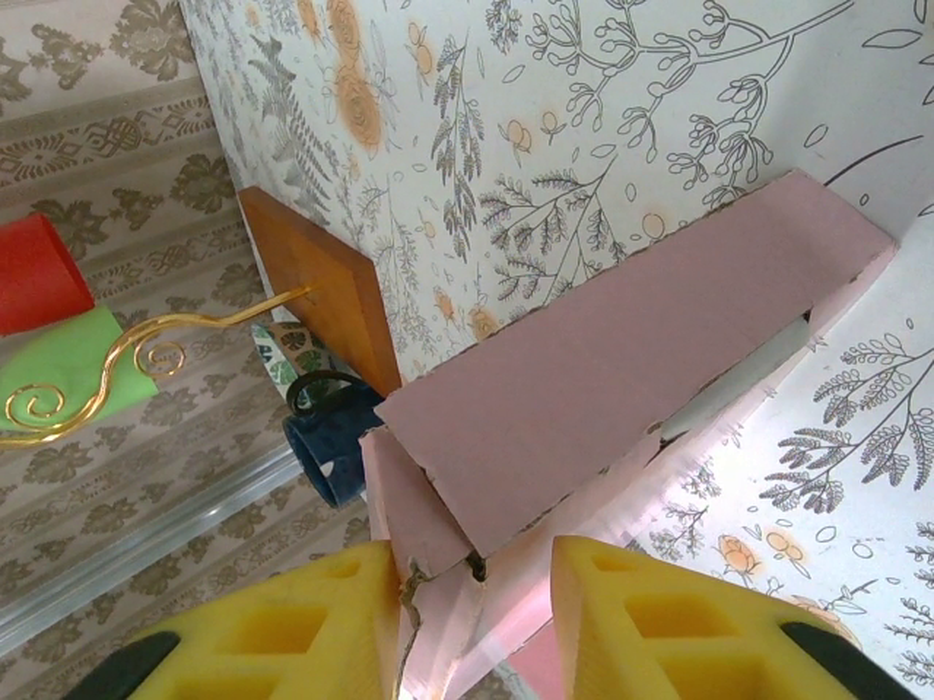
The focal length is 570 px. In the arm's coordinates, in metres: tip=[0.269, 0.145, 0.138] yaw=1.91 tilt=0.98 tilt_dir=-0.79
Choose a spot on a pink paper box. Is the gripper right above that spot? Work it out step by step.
Pink paper box: at (523, 444)
Where the gripper would land: (478, 566)
Gap right in the picture: about -0.006 m, after correcting for the viewing angle (in raw pixels, the point is right of the landing spot)
Gap up in the picture: about 0.017 m
Picture right, in the arm's axes = (cos(yaw), sin(yaw)) = (cos(1.91), sin(1.91)) = (-0.333, 0.943)
Picture up, in the arm's axes = (-sin(yaw), cos(yaw)) = (-0.943, -0.333)
Move = gap right * picture right + gap up * picture up = -0.006 * (-0.333, 0.943) + 0.017 * (-0.943, -0.333) = (-0.014, -0.011) m
Target = tip + move = (0.269, 0.145) + (-0.014, -0.011) = (0.255, 0.134) m
Distance to move = sqrt((-0.014)^2 + (-0.011)^2) = 0.018 m
Lined up (within 0.02 m)? 0.018 < 0.02, so yes
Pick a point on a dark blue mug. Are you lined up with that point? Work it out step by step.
Dark blue mug: at (326, 426)
Where the gripper would land: (478, 566)
Gap right in the picture: about -0.263 m
Gap up in the picture: about -0.282 m, after correcting for the viewing angle (in raw pixels, the point is above the landing spot)
Picture right, in the arm's axes = (cos(yaw), sin(yaw)) = (cos(1.91), sin(1.91)) = (-0.333, 0.943)
Picture up, in the arm's axes = (-sin(yaw), cos(yaw)) = (-0.943, -0.333)
Move = gap right * picture right + gap up * picture up = -0.263 * (-0.333, 0.943) + (-0.282) * (-0.943, -0.333) = (0.354, -0.154) m
Target = tip + move = (0.269, 0.145) + (0.354, -0.154) = (0.623, -0.009) m
Distance to move = sqrt(0.354^2 + (-0.154)^2) = 0.386 m
Lined up (within 0.02 m)? 0.386 >= 0.02, so no
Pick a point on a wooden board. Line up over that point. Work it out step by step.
Wooden board: at (345, 314)
Where the gripper would land: (478, 566)
Gap right in the picture: about -0.289 m
Gap up in the picture: about -0.203 m, after correcting for the viewing angle (in raw pixels, the point is above the landing spot)
Picture right, in the arm's axes = (cos(yaw), sin(yaw)) = (cos(1.91), sin(1.91)) = (-0.333, 0.943)
Picture up, in the arm's axes = (-sin(yaw), cos(yaw)) = (-0.943, -0.333)
Move = gap right * picture right + gap up * picture up = -0.289 * (-0.333, 0.943) + (-0.203) * (-0.943, -0.333) = (0.288, -0.205) m
Target = tip + move = (0.269, 0.145) + (0.288, -0.205) = (0.557, -0.060) m
Distance to move = sqrt(0.288^2 + (-0.205)^2) = 0.354 m
Lined up before the move (within 0.02 m)? 0.354 >= 0.02, so no
